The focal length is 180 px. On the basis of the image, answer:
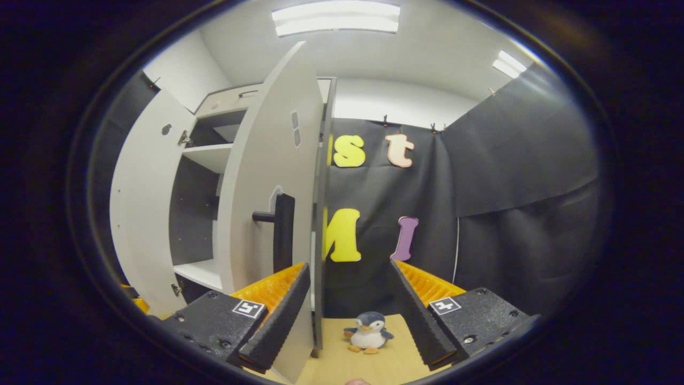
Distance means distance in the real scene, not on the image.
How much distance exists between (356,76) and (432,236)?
6.027ft

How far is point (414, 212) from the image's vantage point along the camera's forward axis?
0.88 m

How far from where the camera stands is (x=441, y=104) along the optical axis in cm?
125.3

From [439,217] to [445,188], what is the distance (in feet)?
0.65

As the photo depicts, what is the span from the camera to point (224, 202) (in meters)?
0.12

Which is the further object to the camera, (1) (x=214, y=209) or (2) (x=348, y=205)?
(2) (x=348, y=205)

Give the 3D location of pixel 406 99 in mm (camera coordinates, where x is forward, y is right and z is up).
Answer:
(1225, 561, 979)

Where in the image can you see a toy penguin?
(368,332)

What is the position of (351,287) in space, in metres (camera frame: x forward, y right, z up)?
(0.789, 0.042, -0.544)

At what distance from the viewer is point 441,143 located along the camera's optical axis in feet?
3.23

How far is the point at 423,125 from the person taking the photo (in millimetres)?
1103

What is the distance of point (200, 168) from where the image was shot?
47.8cm

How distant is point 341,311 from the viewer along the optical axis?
76.3 cm

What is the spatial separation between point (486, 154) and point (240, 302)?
1.05 m

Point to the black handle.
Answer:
(280, 232)

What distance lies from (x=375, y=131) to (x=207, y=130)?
0.97 m

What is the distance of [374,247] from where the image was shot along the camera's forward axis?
827 mm

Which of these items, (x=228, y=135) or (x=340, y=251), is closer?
(x=228, y=135)

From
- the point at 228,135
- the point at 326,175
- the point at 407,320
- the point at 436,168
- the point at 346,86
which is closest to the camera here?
the point at 407,320
